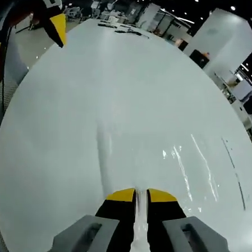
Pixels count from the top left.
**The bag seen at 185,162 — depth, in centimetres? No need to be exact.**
20 centimetres

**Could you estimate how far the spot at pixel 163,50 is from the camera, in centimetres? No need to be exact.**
68 centimetres

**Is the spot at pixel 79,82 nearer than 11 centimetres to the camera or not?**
No

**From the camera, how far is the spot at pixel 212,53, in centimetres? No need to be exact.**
177 centimetres

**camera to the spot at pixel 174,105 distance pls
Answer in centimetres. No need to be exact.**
29 centimetres

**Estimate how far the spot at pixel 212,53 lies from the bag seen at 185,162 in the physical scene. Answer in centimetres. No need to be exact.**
297 centimetres

